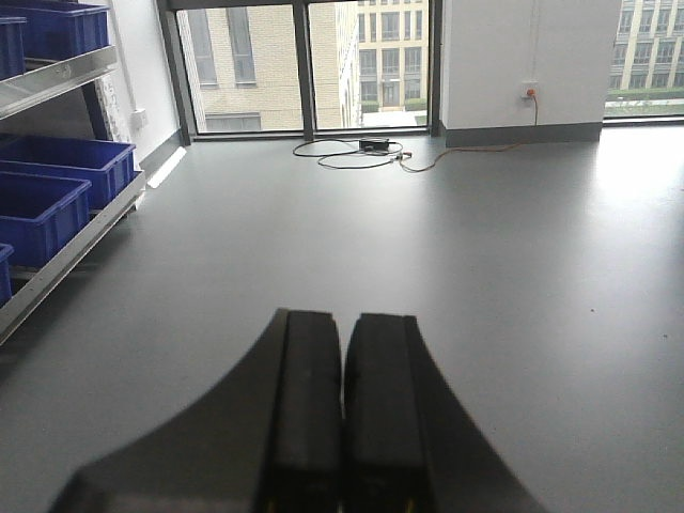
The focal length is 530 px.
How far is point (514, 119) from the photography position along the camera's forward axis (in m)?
3.13

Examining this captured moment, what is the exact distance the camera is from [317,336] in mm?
113

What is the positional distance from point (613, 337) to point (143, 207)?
6.898 ft

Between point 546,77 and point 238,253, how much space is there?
81.68 inches

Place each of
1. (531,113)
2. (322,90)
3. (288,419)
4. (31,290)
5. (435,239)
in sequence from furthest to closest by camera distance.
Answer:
(322,90), (531,113), (435,239), (31,290), (288,419)

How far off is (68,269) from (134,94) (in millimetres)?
1425

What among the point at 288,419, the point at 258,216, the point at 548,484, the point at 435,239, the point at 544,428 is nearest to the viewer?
the point at 288,419

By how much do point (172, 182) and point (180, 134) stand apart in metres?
0.70

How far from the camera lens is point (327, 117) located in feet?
11.59

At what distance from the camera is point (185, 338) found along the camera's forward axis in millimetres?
1631

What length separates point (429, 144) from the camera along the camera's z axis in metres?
3.27

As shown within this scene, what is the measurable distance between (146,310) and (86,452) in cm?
59.7

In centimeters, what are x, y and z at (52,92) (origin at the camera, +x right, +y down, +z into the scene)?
(-95.8, -47.4, 180.3)

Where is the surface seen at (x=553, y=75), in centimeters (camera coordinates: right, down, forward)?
(124.8, -89.0, 302.2)

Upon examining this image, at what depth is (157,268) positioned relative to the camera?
80.63 inches

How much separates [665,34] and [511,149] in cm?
116.7

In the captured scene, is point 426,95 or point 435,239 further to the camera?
point 426,95

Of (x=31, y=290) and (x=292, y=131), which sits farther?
(x=292, y=131)

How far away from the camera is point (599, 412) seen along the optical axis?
4.177ft

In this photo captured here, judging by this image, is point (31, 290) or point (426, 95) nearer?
point (31, 290)

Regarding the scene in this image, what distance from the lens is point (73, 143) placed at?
2216mm

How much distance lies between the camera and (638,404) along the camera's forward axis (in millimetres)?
1287

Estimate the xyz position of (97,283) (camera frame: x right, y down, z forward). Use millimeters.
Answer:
(-881, 196, 1970)
